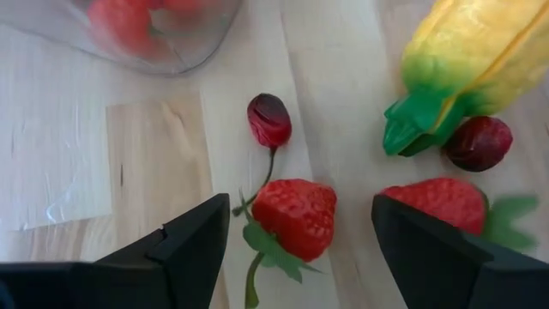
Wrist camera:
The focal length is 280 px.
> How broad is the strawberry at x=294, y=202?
roughly 0.031 metres
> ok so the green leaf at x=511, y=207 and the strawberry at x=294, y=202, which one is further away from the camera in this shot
the green leaf
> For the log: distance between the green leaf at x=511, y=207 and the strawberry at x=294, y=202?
roughly 0.100 metres
